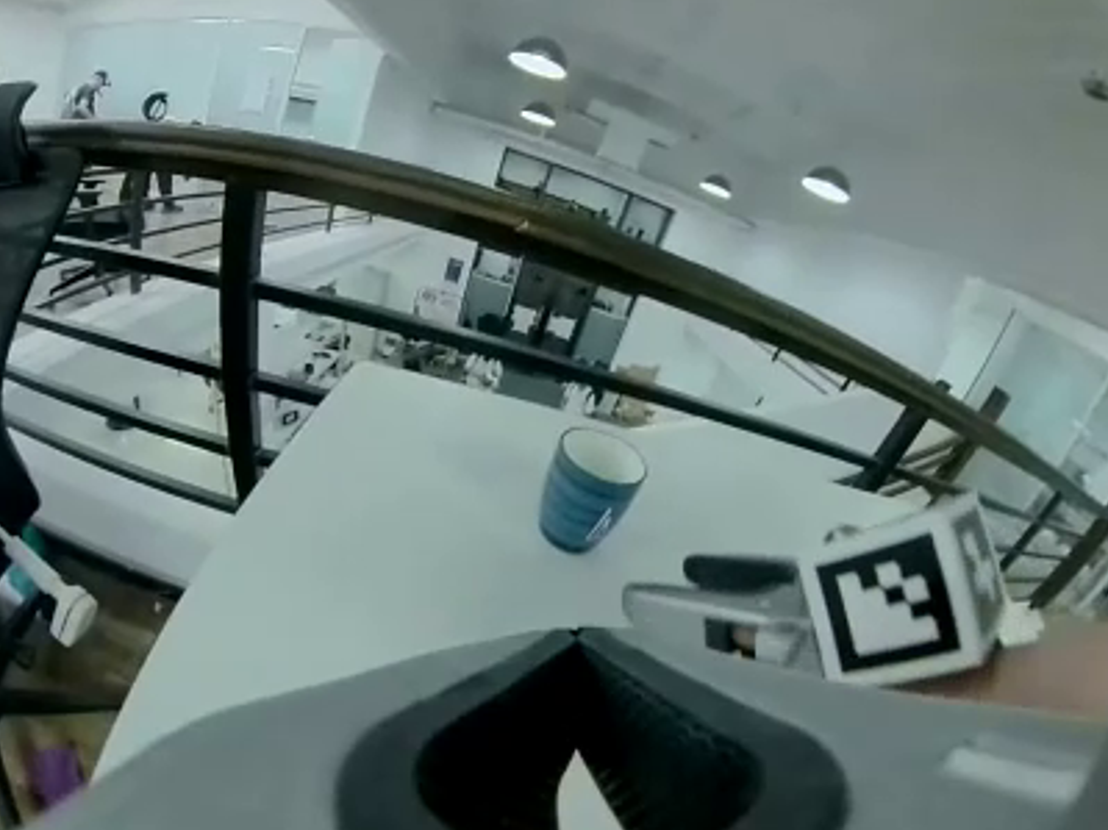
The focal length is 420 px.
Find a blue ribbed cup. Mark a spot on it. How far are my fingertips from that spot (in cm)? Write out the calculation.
Where the fingertips would meet: at (606, 625), depth ≈ 11.0 cm
Blue ribbed cup: at (590, 487), depth ≈ 32.4 cm
Ahead = object depth - fingertip depth = 32.4 - 11.0 = 21.4 cm
Right of the fingertips ≈ 0.2 cm
Down from the fingertips ≈ -1.1 cm
Total distance = sqrt(ahead^2 + right^2 + down^2) = sqrt(21.4^2 + 0.2^2 + (-1.1)^2) = 21.4 cm
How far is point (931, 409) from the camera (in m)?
0.796
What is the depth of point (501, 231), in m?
0.562
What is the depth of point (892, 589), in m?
0.138
